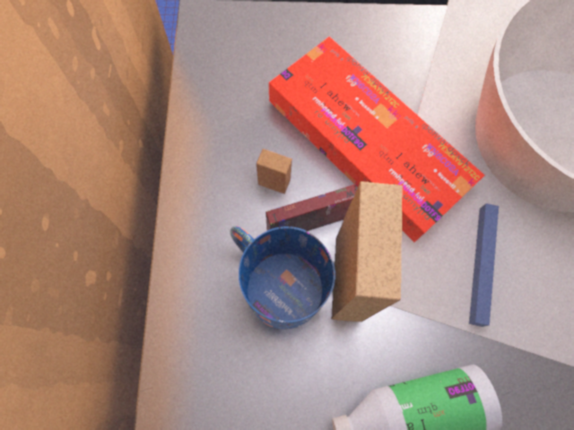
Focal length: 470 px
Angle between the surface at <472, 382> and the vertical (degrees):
55
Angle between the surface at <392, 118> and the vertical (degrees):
90
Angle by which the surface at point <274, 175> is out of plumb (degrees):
1
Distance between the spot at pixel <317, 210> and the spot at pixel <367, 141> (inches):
4.3
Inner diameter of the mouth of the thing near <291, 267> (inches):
3.3
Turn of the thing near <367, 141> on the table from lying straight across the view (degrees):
48
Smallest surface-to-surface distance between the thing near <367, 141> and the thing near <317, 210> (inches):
1.1
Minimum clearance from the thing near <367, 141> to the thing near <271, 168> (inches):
2.0
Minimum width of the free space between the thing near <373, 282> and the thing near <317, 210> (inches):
0.7
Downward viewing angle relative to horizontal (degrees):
72
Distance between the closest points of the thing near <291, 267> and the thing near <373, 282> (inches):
0.3
